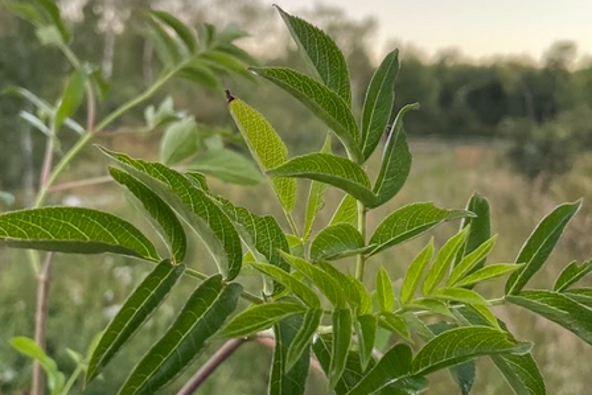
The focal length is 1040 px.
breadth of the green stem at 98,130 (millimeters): 4
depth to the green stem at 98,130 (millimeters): 511
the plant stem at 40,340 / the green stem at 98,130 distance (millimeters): 108
